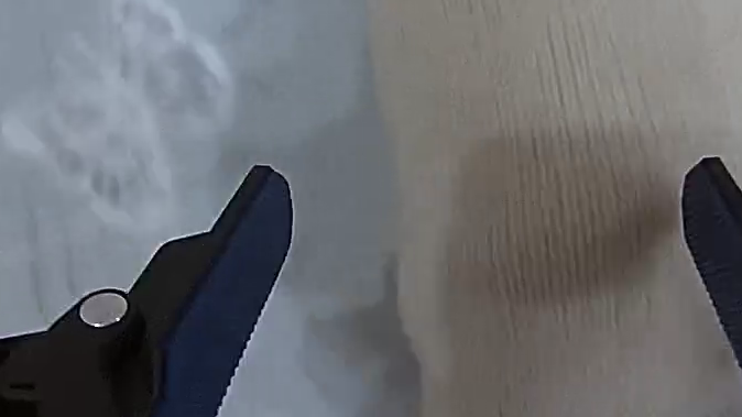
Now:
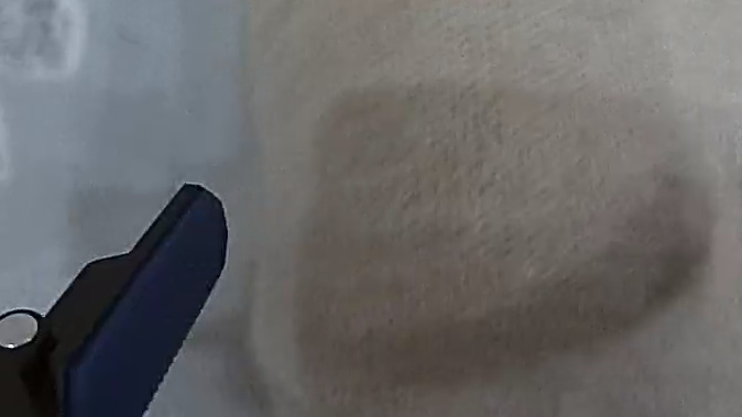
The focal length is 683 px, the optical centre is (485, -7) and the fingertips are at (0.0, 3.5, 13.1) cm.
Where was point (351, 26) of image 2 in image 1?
[451, 66]
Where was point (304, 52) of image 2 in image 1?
[418, 90]
